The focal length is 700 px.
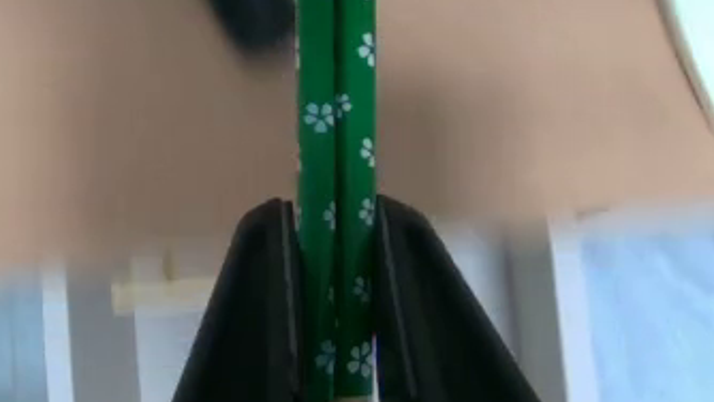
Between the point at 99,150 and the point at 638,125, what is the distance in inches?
5.67

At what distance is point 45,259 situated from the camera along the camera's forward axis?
188 millimetres

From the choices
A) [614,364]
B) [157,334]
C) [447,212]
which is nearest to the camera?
[447,212]

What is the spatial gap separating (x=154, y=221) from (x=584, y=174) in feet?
0.376

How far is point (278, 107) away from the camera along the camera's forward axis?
0.192m

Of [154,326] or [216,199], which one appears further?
[154,326]

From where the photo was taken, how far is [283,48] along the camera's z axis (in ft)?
0.653

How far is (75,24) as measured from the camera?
196mm

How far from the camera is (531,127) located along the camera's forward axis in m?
0.189

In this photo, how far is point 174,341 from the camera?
59.8 centimetres

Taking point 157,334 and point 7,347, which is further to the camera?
point 7,347

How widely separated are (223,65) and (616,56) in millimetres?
104

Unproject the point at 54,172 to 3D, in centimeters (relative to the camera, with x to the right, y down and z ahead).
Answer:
(-8.6, -0.8, 19.0)

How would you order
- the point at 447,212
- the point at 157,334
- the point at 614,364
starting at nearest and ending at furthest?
the point at 447,212 → the point at 157,334 → the point at 614,364

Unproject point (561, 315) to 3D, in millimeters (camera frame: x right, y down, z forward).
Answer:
(135, 78, 483)

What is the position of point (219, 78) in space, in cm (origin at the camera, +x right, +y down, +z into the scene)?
(-3.9, -3.4, 19.3)

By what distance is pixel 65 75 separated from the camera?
0.194 m

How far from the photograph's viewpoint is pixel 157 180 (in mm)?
190

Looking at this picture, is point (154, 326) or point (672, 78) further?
point (154, 326)

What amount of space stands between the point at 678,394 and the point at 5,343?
90.2 cm

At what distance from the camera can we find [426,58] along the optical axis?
19.3cm

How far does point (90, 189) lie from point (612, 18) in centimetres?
14.7

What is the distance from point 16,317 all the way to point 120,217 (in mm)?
869
